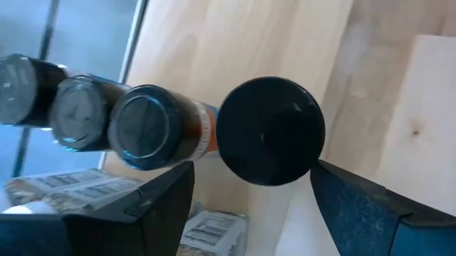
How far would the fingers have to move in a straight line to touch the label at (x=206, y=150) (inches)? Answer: 1.7 in.
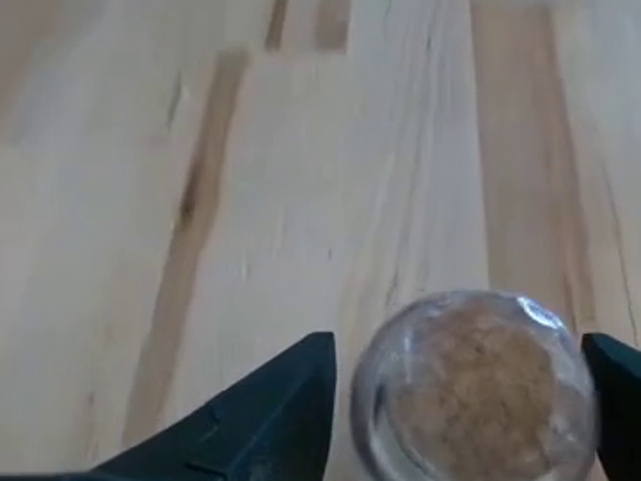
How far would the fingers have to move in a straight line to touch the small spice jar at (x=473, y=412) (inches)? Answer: 1.1 in.
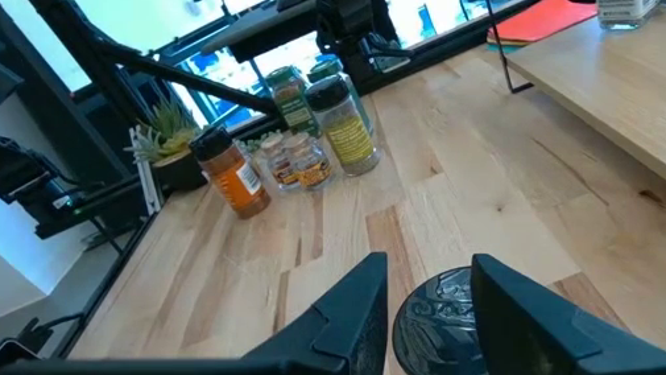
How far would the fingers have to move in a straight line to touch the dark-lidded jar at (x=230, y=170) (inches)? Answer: 16.3 in.
